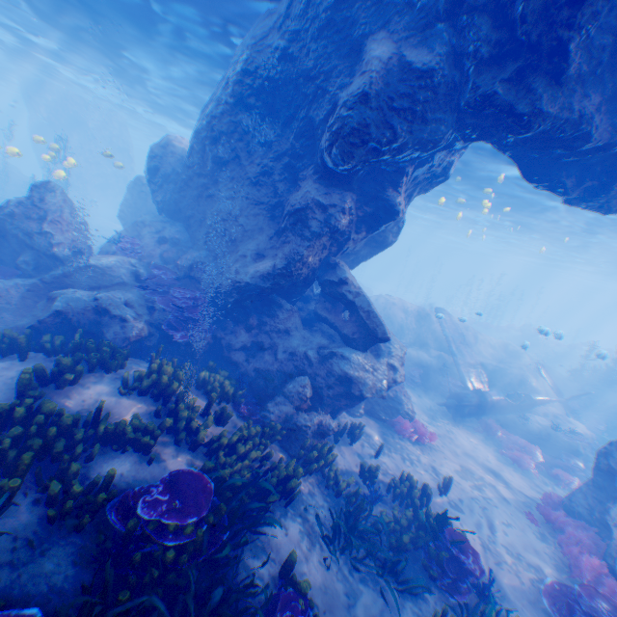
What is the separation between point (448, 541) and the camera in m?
6.85

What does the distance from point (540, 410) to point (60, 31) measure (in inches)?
1391

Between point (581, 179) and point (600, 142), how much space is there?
5.72 feet

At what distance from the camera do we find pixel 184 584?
396 cm

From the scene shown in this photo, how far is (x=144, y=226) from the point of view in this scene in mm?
14336

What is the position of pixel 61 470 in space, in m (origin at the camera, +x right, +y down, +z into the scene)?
(-3.89, 2.56, 4.86)

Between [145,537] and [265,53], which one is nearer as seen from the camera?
[145,537]

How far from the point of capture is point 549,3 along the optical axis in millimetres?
5527

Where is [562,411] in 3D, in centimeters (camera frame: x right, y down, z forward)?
(1572, 635, 1909)

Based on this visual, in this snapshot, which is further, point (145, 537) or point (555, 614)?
point (555, 614)

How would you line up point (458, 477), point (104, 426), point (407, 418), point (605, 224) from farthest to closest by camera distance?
point (605, 224) > point (407, 418) > point (458, 477) > point (104, 426)

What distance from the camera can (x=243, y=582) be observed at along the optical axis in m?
4.84

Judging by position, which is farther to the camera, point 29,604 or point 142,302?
point 142,302

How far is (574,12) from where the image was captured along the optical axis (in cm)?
543

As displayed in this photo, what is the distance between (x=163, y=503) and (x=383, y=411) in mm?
9501

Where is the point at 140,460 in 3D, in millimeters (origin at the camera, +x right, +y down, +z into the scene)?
(-3193, 2882, 5855)

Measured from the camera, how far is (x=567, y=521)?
9.48 m

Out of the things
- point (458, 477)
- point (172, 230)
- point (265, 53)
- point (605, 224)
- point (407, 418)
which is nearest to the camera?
point (265, 53)

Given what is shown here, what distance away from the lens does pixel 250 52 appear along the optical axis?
9844 mm

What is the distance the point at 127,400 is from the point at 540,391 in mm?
22036

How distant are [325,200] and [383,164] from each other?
195 cm

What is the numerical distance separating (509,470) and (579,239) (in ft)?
85.5

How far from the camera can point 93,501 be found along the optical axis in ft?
15.3
